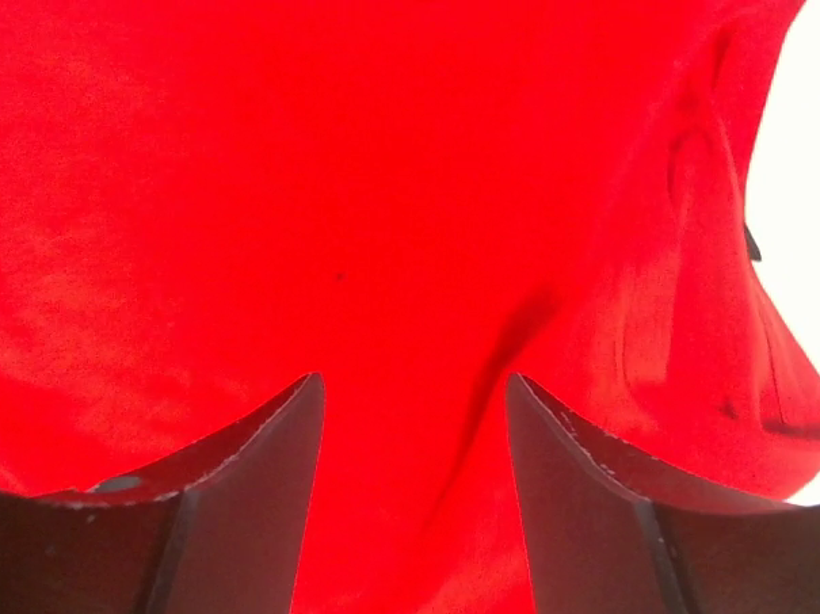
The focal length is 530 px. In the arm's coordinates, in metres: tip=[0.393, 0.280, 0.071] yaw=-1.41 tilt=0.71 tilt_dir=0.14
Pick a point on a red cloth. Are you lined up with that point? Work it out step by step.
Red cloth: pixel (408, 199)
Going straight down, the gripper lands at: (409, 353)
Error right in the image ≈ -0.001 m
Error up in the image ≈ 0.057 m
Image right, in the arm's axes = (cos(yaw), sin(yaw)) = (cos(-1.41), sin(-1.41)) = (0.160, -0.987)
Image up, in the arm's axes = (-sin(yaw), cos(yaw)) = (0.987, 0.160)
Move = error right × image right + error up × image up = -0.001 × (0.160, -0.987) + 0.057 × (0.987, 0.160) = (0.056, 0.010) m
New position = tip + move = (0.393, 0.280) + (0.056, 0.010) = (0.449, 0.290) m
Length of the move = √(0.056² + 0.010²) = 0.057 m
Lined up (within 0.02 m)? 0.057 ≥ 0.02, so no
